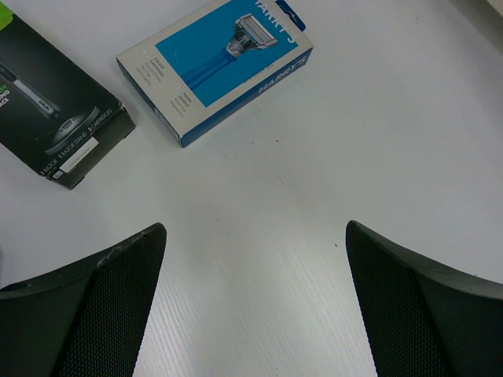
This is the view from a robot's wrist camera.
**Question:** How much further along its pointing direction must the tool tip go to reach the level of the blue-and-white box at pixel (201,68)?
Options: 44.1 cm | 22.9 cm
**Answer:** 22.9 cm

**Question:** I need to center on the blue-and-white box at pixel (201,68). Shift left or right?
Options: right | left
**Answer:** left

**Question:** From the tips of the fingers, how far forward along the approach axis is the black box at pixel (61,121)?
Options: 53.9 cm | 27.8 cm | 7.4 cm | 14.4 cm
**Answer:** 14.4 cm

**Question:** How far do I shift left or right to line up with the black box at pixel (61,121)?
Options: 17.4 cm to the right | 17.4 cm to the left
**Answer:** 17.4 cm to the left

